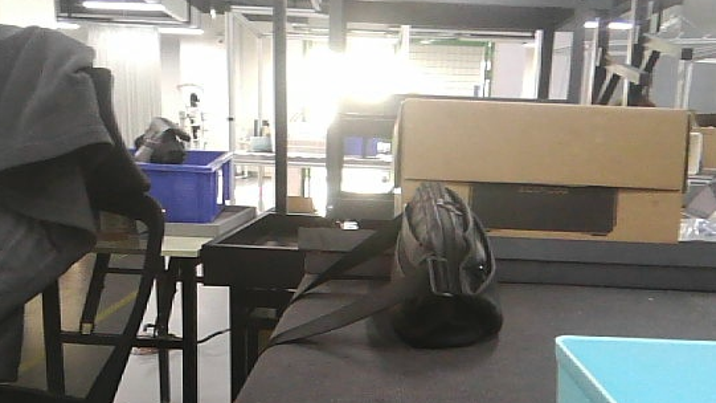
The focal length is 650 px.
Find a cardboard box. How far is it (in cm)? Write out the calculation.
Pixel: (565, 171)
Endpoints: (396, 163), (684, 177)
Apparent size = sqrt((684 - 396)^2 + (177 - 163)^2) = 288 px
True size: about 44.0 cm
Depth = focal length * true size / apparent size = 650 * 44.0 / 288 = 99.3 cm
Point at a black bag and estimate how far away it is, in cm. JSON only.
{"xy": [440, 294], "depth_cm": 62.5}
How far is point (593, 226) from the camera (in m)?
1.04
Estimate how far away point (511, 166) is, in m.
1.04
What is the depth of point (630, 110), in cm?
106.3
